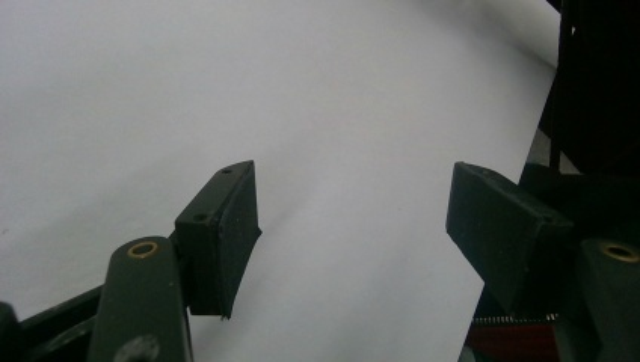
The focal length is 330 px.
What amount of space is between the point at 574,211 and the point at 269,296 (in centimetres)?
24.2

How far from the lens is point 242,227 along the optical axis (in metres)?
0.089

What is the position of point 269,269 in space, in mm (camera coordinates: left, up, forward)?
(23, -40, 149)

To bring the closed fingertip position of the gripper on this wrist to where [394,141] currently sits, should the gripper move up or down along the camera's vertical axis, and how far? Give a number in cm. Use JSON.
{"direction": "up", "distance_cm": 2.9}

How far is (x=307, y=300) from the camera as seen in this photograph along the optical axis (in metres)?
0.150

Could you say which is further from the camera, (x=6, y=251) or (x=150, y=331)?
(x=6, y=251)

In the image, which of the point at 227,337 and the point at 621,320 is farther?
the point at 227,337

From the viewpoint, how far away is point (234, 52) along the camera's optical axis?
0.636ft

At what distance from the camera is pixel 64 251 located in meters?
0.121

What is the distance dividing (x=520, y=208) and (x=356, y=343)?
10.6cm

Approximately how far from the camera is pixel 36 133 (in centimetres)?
13.4

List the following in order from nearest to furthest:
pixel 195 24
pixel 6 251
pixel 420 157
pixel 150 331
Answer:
pixel 150 331 → pixel 6 251 → pixel 195 24 → pixel 420 157

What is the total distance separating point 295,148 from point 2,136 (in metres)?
0.124

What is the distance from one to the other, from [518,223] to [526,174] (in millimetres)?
238

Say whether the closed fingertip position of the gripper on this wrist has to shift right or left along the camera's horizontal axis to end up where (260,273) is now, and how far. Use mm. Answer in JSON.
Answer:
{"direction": "left", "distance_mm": 37}

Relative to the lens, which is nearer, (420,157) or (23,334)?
(23,334)

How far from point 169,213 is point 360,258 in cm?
9.4

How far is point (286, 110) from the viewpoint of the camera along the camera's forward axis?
7.51 inches

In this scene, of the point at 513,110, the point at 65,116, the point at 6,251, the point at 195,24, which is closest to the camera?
the point at 6,251

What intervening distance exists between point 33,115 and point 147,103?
0.043 metres

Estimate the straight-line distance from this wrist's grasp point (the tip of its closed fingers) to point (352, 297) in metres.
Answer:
0.073

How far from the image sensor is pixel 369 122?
214mm

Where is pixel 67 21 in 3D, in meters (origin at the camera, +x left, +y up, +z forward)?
(0.124, 0.078, 0.159)

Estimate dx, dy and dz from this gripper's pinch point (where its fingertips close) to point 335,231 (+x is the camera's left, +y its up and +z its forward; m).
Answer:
(0.002, -0.024, 0.059)

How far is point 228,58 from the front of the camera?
0.190m

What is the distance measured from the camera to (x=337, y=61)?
0.742ft

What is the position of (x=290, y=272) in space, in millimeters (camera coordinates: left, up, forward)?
(14, -42, 153)
